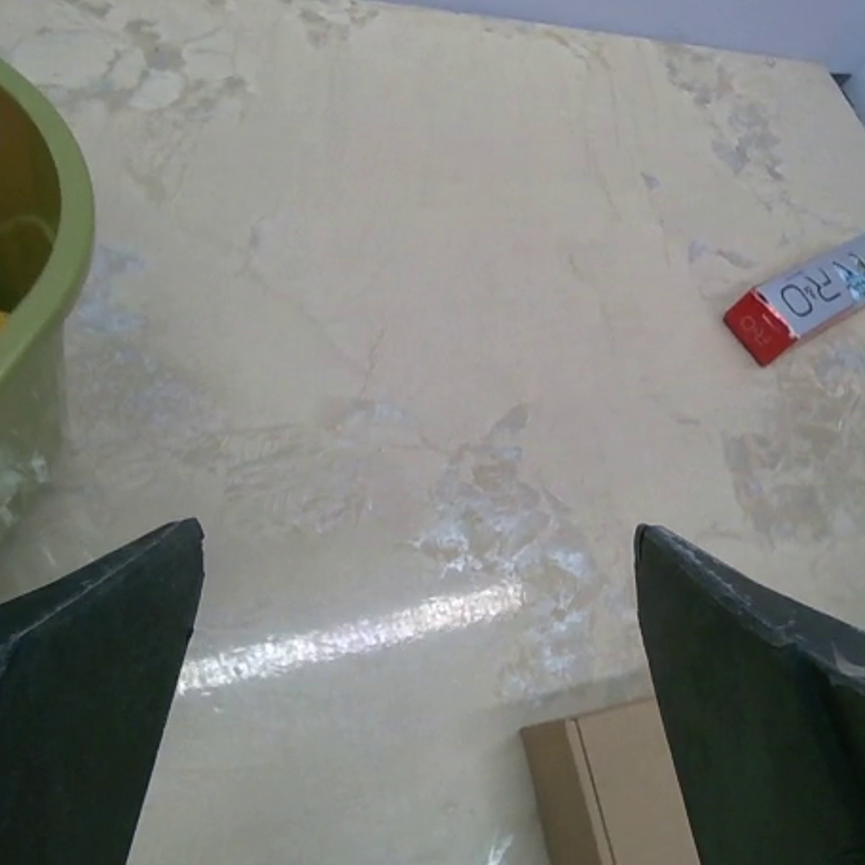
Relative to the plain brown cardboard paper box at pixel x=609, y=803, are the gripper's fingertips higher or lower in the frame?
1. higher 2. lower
1.
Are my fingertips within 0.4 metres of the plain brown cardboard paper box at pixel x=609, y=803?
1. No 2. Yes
2.
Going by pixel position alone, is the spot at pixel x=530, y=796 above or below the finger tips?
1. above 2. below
2.
